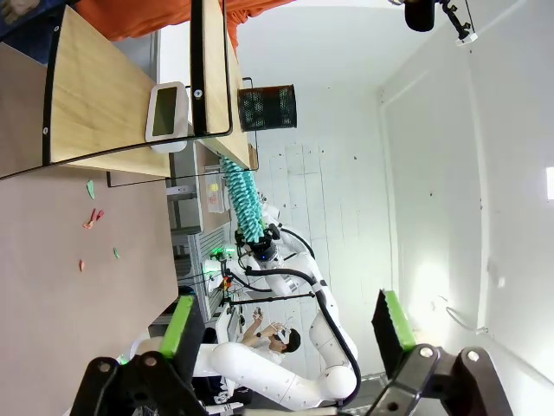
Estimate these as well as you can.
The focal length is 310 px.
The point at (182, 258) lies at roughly 2.52 m from the camera.
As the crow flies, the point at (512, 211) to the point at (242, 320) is 2.52 m.
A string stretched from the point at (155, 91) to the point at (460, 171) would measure 2.29 m.
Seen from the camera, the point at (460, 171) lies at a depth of 2.15 m.
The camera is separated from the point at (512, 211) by 1.60 m.
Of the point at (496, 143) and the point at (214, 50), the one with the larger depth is the point at (496, 143).
